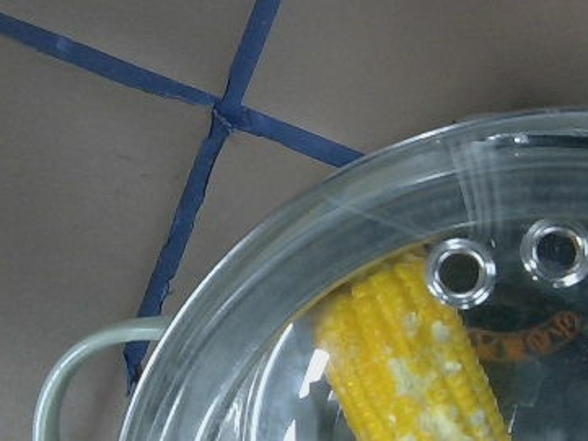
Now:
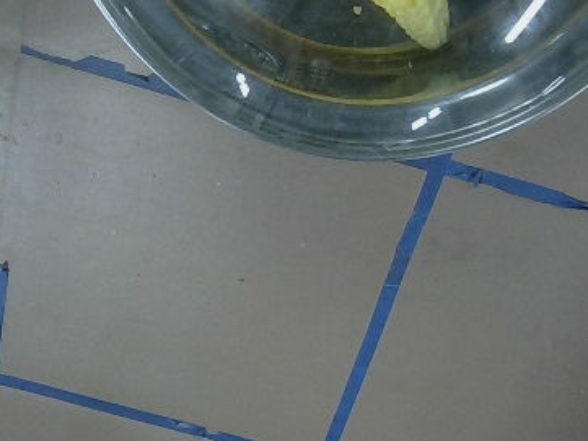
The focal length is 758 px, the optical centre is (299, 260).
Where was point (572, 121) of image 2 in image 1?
out of view
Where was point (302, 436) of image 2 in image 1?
out of view
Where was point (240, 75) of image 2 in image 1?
out of view
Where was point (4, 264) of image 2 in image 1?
out of view
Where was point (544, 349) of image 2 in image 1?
out of view
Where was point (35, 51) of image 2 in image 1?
out of view
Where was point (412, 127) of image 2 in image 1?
out of view
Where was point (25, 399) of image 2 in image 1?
out of view
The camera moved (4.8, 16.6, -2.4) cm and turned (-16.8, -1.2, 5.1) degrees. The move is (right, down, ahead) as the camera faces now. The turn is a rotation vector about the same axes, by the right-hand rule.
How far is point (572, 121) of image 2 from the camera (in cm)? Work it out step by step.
Same point in image 1: out of view, so can't triangulate
Estimated depth ≈ 42.3 cm
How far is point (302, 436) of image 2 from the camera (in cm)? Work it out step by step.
Same point in image 1: out of view, so can't triangulate
Estimated depth ≈ 53.0 cm
